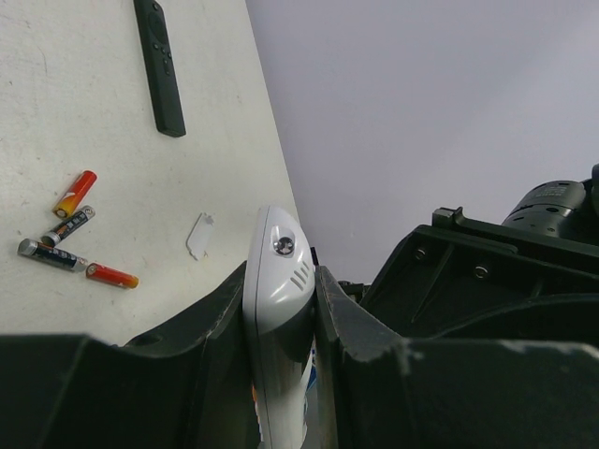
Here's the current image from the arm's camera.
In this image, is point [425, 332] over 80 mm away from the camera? yep
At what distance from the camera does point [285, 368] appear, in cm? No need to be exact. about 11 cm
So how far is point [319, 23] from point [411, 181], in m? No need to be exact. about 0.38 m
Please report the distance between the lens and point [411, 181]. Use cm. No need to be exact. about 78 cm
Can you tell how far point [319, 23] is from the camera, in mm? about 765 mm
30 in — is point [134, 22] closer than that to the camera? yep
